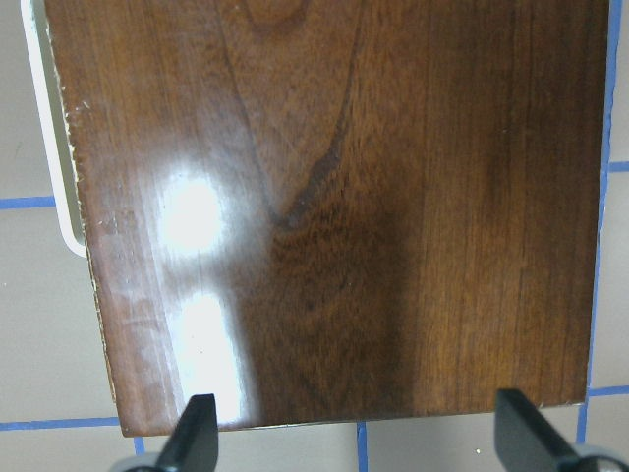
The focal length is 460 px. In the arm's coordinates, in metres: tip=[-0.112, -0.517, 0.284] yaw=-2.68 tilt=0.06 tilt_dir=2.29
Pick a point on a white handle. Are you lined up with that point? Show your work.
White handle: at (51, 128)
Spot straight below the gripper: (338, 316)
Offset right in the image ≈ -0.167 m
Offset up in the image ≈ 0.106 m
Image right, in the arm's axes = (cos(yaw), sin(yaw)) = (cos(-2.68), sin(-2.68)) = (-0.895, -0.445)
Image up, in the arm's axes = (-sin(yaw), cos(yaw)) = (0.445, -0.895)
Move = offset right · image right + offset up · image up = -0.167 · (-0.895, -0.445) + 0.106 · (0.445, -0.895) = (0.197, -0.021) m
Goal = tip + move = (-0.112, -0.517) + (0.197, -0.021) = (0.085, -0.538) m
Length of the move = √(0.197² + (-0.021)²) = 0.198 m
Lined up (within 0.02 m)? 0.198 ≥ 0.02, so no
